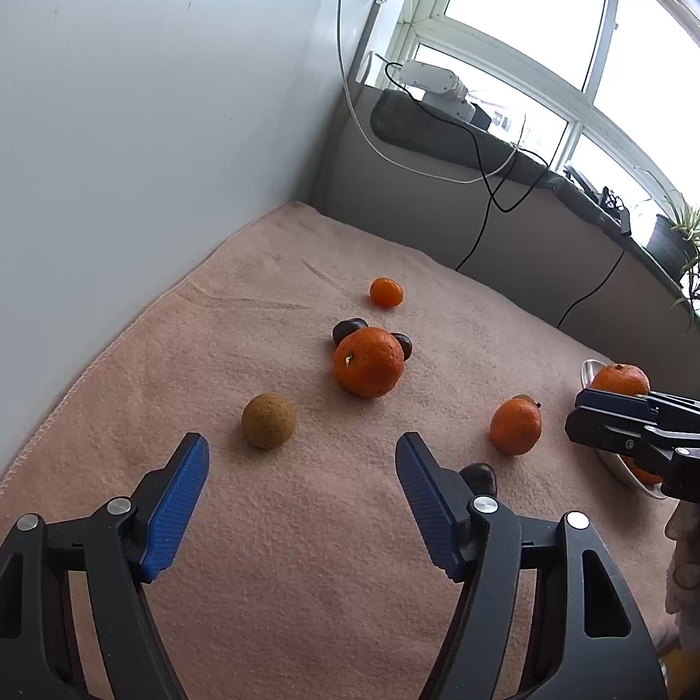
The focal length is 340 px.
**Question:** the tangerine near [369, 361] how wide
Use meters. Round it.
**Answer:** Close to 0.04 meters.

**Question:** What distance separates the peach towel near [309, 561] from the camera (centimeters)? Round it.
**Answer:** 12 centimeters or so.

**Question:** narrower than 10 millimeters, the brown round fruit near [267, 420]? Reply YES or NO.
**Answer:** NO

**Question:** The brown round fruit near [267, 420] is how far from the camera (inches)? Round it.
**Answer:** About 6 inches.

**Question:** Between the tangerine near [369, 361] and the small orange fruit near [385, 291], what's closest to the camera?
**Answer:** The closer one is the tangerine.

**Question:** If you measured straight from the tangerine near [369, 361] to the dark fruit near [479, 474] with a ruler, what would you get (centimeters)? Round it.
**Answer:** The distance is about 9 centimeters.

